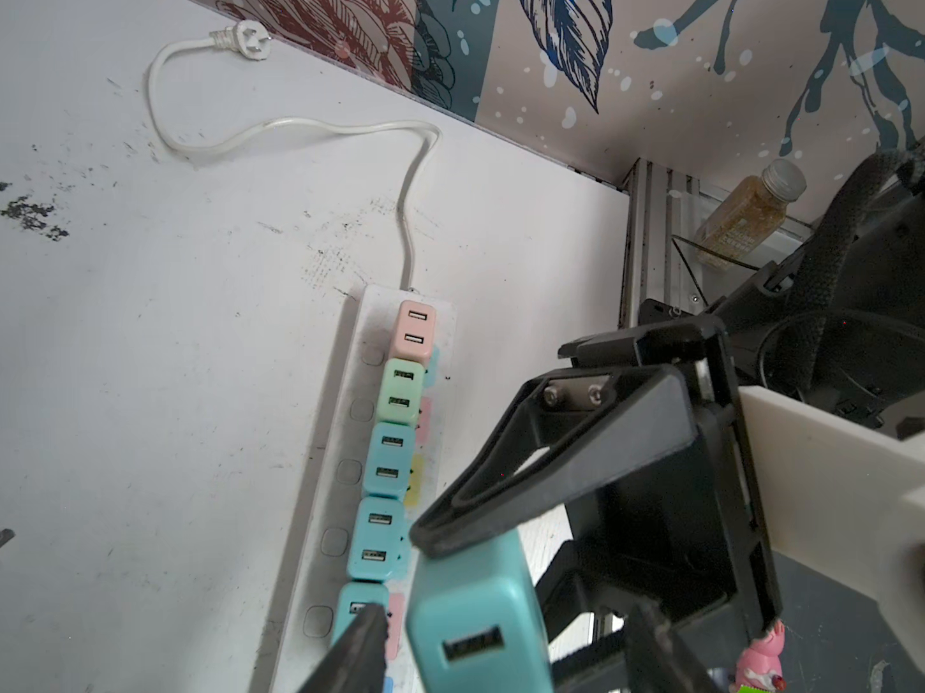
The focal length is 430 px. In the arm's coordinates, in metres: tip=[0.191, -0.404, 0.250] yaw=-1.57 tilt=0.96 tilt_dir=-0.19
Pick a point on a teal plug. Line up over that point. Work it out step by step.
Teal plug: at (479, 662)
Going straight down, the gripper lands at: (503, 621)
Offset right in the image ≈ -0.006 m
Offset up in the image ≈ -0.006 m
Image right, in the arm's axes = (cos(yaw), sin(yaw)) = (cos(-1.57), sin(-1.57)) = (0.001, -1.000)
Image up, in the arm's axes = (-sin(yaw), cos(yaw)) = (1.000, 0.001)
Move = offset right × image right + offset up × image up = -0.006 × (0.001, -1.000) + (-0.006) × (1.000, 0.001) = (-0.006, 0.006) m
Goal = tip + move = (0.191, -0.404) + (-0.006, 0.006) = (0.185, -0.398) m
Distance to move = √((-0.006)² + 0.006²) = 0.008 m
Lined up before the move (within 0.02 m)? 0.008 < 0.02, so yes
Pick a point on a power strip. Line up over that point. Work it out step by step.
Power strip: at (331, 504)
Going straight down, the gripper lands at: (503, 621)
Offset right in the image ≈ -0.061 m
Offset up in the image ≈ 0.061 m
Image right, in the arm's axes = (cos(yaw), sin(yaw)) = (cos(-1.57), sin(-1.57)) = (0.001, -1.000)
Image up, in the arm's axes = (-sin(yaw), cos(yaw)) = (1.000, 0.001)
Move = offset right × image right + offset up × image up = -0.061 × (0.001, -1.000) + 0.061 × (1.000, 0.001) = (0.061, 0.061) m
Goal = tip + move = (0.191, -0.404) + (0.061, 0.061) = (0.252, -0.343) m
Distance to move = √(0.061² + 0.061²) = 0.086 m
Lined up before the move (within 0.02 m)? 0.086 ≥ 0.02, so no
